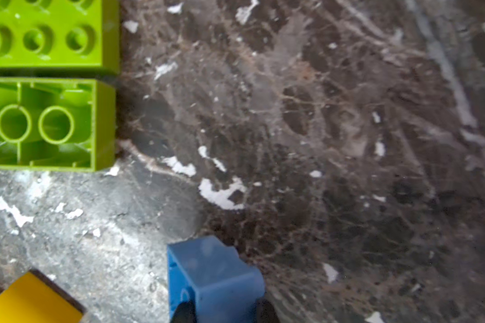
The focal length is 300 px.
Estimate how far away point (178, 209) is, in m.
0.134
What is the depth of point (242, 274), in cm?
8.9
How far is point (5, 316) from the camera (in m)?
0.121
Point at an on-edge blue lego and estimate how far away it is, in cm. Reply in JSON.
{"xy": [211, 278], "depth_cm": 8.9}
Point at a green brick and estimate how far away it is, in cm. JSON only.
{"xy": [1, 122], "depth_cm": 11.4}
